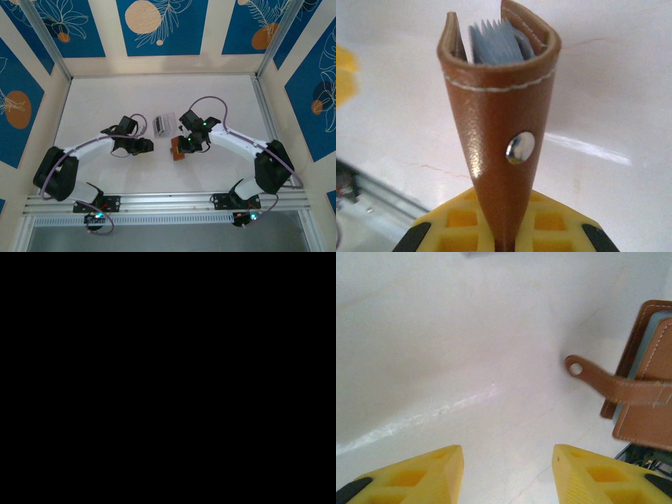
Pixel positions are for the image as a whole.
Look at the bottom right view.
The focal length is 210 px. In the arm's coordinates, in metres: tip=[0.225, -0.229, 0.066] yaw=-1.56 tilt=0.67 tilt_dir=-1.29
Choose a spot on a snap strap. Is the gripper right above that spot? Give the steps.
Snap strap: pixel (609, 386)
Going straight down, the gripper lands at: (457, 414)
Offset right in the image: about 0.090 m
Offset up in the image: about 0.013 m
Image right, in the arm's axes = (cos(yaw), sin(yaw)) = (cos(-1.56), sin(-1.56)) = (0.011, -1.000)
Image up, in the arm's axes = (-sin(yaw), cos(yaw)) = (1.000, 0.011)
Move = offset right * image right + offset up * image up = 0.090 * (0.011, -1.000) + 0.013 * (1.000, 0.011) = (0.014, -0.090) m
Goal = tip + move = (0.225, -0.229) + (0.014, -0.090) = (0.239, -0.319) m
Length of the move = sqrt(0.014^2 + (-0.090)^2) = 0.091 m
Lined up (within 0.02 m)? 0.091 >= 0.02, so no
